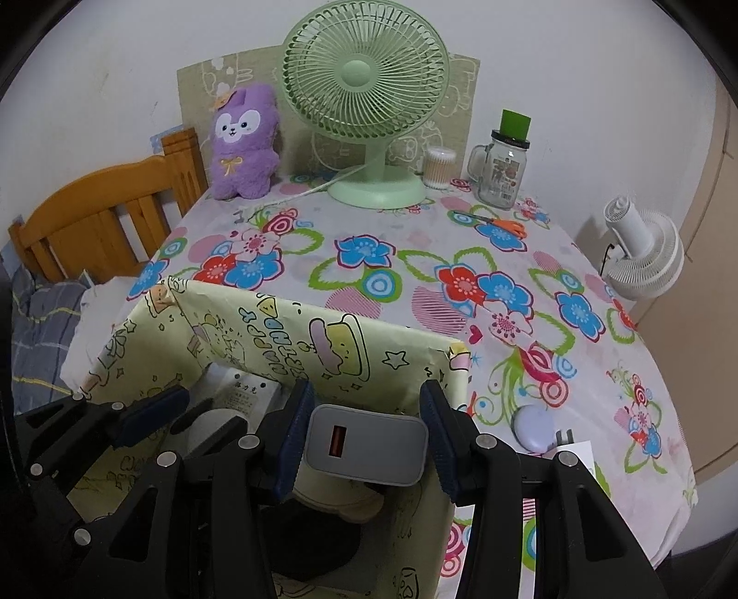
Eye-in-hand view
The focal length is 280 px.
1. In terms of depth, which comes first from the camera: the green fan @ (365, 106) or the purple plush toy @ (245, 143)?
the green fan
2. In terms of depth, which comes first from the camera: pixel (227, 238) or the grey charger @ (367, 445)?
the grey charger @ (367, 445)
3. In terms of depth, which comes first from the camera: pixel (493, 212) or the pale round case @ (535, 426)?
the pale round case @ (535, 426)
4. In terms of depth, which comes first from the camera: pixel (307, 103) or pixel (380, 353)?
pixel (380, 353)
